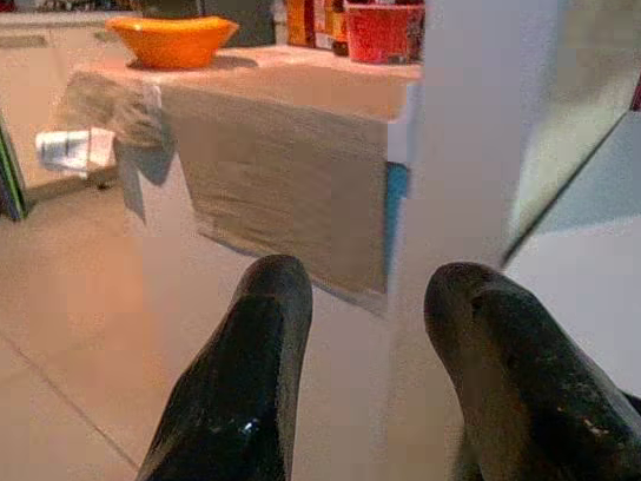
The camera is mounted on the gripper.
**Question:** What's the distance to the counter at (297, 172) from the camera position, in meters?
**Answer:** It's roughly 0.438 meters from the lens.

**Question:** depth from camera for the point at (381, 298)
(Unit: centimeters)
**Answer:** About 44.5 centimeters from the camera.

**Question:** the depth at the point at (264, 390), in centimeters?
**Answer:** Somewhere near 6.1 centimeters.

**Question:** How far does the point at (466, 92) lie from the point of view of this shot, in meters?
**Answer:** I'd say 0.305 meters.

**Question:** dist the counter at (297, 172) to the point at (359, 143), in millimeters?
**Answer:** roughly 83 millimeters

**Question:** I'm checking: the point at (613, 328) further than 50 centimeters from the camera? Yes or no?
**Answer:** No.

